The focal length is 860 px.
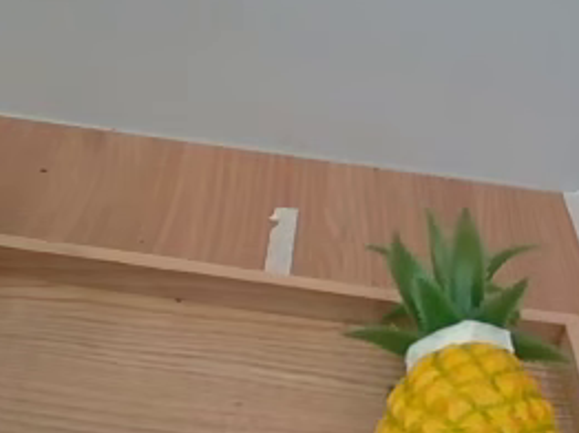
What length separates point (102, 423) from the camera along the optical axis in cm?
29.7

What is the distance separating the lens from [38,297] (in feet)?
1.16

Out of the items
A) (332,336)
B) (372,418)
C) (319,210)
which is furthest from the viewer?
(319,210)

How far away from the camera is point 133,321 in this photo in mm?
345

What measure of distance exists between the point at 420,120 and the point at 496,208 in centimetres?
6.5

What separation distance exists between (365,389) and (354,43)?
20.9cm

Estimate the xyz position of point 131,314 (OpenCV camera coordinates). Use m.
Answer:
(-0.064, 0.040, 0.349)

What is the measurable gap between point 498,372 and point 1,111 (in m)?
0.35

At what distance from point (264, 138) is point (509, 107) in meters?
0.14

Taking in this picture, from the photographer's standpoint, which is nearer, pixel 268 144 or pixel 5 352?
pixel 5 352

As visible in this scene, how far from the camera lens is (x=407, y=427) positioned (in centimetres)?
25.0

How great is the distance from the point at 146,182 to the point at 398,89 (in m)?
0.14

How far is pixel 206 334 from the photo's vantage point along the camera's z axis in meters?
0.34

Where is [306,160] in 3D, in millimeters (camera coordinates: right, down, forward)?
(10, -32, 498)

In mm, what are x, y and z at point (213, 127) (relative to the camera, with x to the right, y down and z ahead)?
(-43, -50, 497)

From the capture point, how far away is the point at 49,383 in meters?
0.31

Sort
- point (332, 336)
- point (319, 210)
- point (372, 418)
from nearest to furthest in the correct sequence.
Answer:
1. point (372, 418)
2. point (332, 336)
3. point (319, 210)

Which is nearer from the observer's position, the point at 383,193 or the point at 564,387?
the point at 564,387

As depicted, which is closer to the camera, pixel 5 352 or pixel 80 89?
pixel 5 352

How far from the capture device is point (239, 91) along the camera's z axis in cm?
48.3

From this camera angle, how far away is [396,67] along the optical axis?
0.47m

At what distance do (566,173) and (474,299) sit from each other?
0.23 m

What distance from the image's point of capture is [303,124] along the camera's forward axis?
49.1cm
